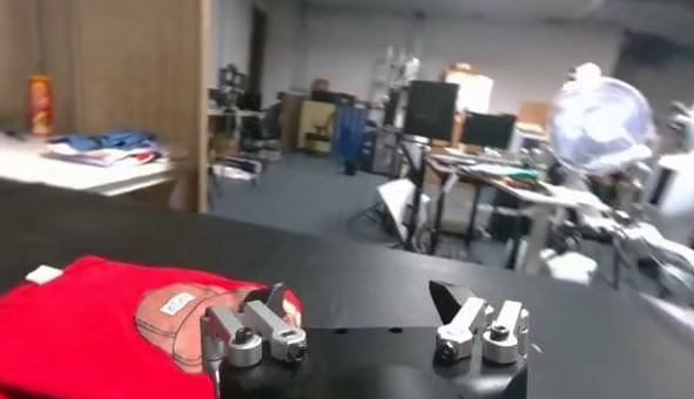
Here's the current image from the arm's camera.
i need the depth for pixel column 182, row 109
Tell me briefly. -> Estimated at 1.56 metres.
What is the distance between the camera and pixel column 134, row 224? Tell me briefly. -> Estimated at 0.59 metres.
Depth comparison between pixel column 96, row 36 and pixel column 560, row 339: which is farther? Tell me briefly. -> Probably pixel column 96, row 36.
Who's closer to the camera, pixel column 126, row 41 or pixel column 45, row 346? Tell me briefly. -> Pixel column 45, row 346 is in front.
